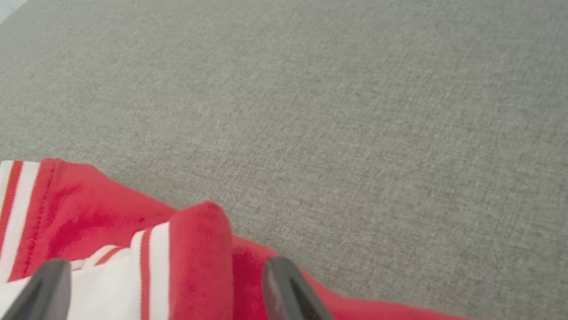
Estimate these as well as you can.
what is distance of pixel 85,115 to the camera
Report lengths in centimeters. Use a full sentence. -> Pixel 85,115 sits 23.9 centimeters from the camera.
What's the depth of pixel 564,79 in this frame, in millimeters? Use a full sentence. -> The distance from the camera to pixel 564,79 is 191 millimeters.
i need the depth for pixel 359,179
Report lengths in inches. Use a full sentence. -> The range from the camera to pixel 359,179 is 6.9 inches.
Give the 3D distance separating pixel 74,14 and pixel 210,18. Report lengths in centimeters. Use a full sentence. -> The distance of pixel 74,14 from pixel 210,18 is about 11.9 centimeters.
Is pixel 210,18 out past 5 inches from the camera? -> Yes
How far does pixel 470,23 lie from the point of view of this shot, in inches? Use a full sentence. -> The camera is separated from pixel 470,23 by 8.8 inches.
